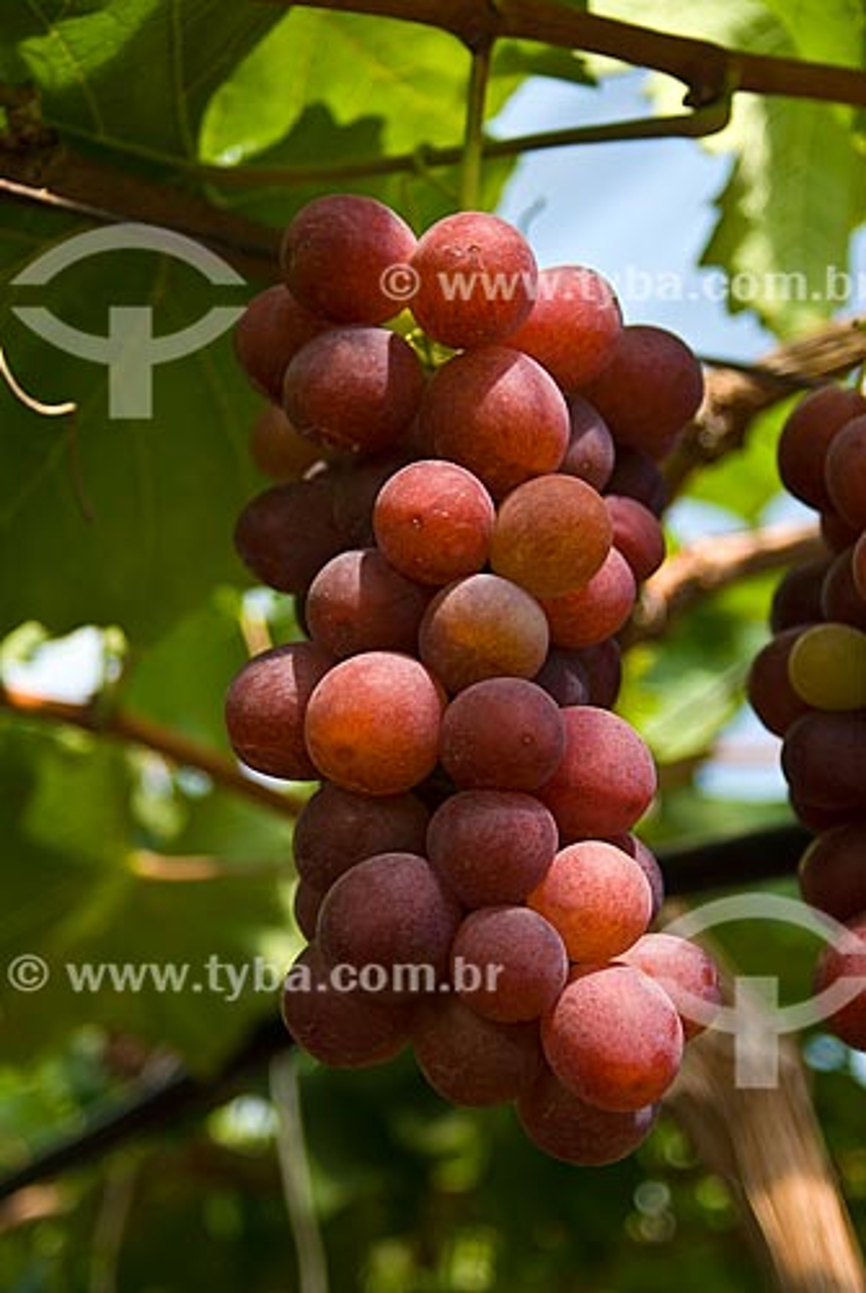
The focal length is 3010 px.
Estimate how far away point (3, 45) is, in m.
0.641
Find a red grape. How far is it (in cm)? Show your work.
Location: (497, 417)
Endpoints: (435, 373), (559, 461)
Apparent size = sqrt((559 - 435)^2 + (461 - 373)^2) = 152 px
Physical size: about 2.7 cm
Depth = focal length * physical size / apparent size = 3010 * 2.7 / 152 = 53.5 cm
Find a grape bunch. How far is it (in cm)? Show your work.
Location: (466, 663)
Endpoints: (381, 205), (551, 1152)
Apparent size = sqrt((551 - 381)^2 + (1152 - 205)^2) = 962 px
Physical size: about 16.8 cm
Depth = focal length * physical size / apparent size = 3010 * 16.8 / 962 = 52.6 cm
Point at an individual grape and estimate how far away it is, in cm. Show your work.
Location: (613, 1038)
Endpoints: (580, 971), (644, 1102)
Apparent size = sqrt((644 - 580)^2 + (1102 - 971)^2) = 146 px
Physical size: about 2.4 cm
Depth = focal length * physical size / apparent size = 3010 * 2.4 / 146 = 49.5 cm
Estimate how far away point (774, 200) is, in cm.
77.7
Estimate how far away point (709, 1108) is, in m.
0.766
